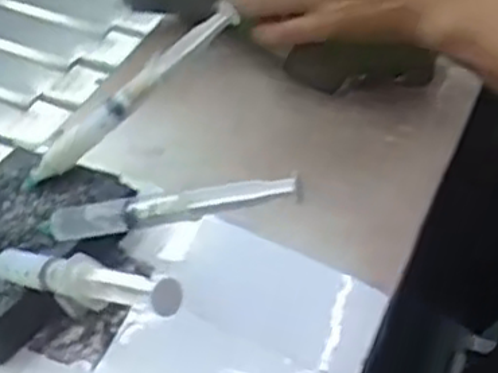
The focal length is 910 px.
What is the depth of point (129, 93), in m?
0.522
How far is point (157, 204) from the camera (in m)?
0.459
